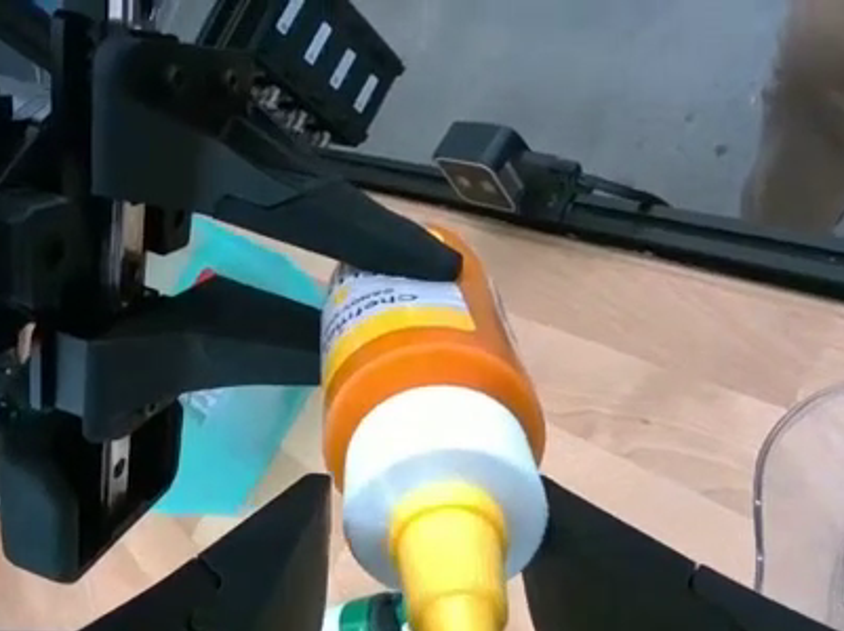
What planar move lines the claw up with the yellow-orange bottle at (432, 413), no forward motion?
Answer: 1 mm right, then 17 mm up.
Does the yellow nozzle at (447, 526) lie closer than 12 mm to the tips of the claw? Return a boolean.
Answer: False
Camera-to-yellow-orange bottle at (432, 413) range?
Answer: About 100 mm.
